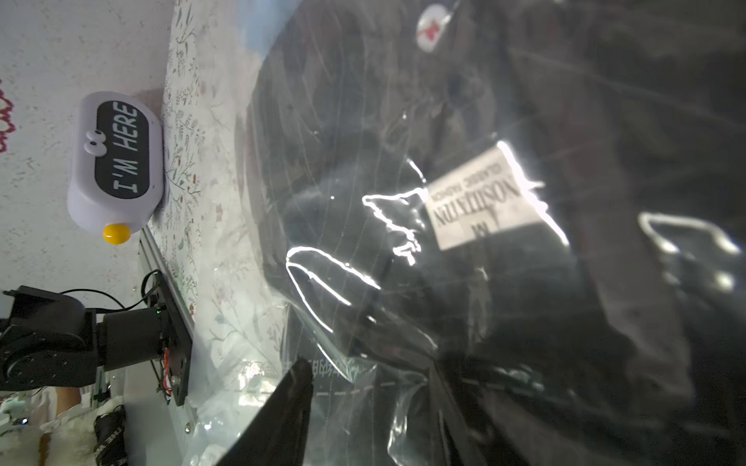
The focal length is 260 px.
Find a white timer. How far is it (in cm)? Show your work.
Pixel: (115, 188)
Endpoints: (108, 241), (127, 96)
Size in the image = √((127 - 108)² + (241 - 96)²) = 146 px
Physical size ≈ 22.2 cm
Depth = focal length × physical size / size in the image = 260 × 22.2 / 146 = 39.5 cm
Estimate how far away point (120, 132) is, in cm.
40.4
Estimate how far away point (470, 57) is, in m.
0.07
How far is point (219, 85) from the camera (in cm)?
28.6
